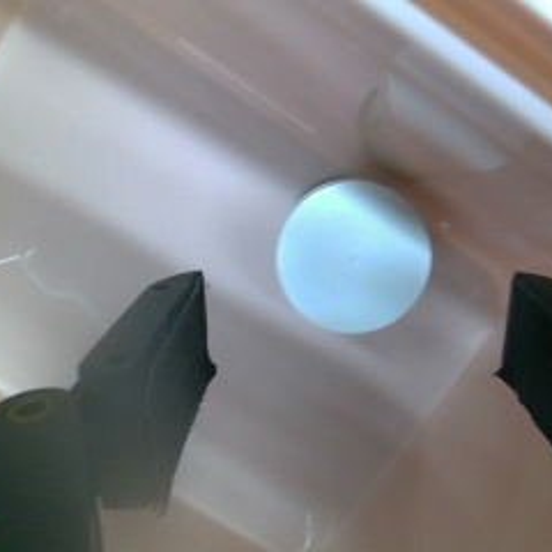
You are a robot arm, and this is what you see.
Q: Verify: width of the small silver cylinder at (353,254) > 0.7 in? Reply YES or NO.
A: YES.
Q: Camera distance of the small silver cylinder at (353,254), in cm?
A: 13
